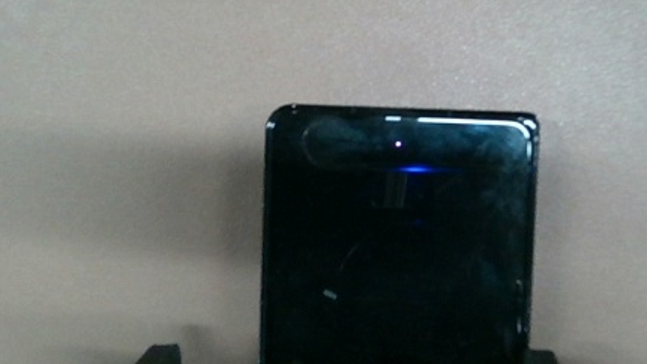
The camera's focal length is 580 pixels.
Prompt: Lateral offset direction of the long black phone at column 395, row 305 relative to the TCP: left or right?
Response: right

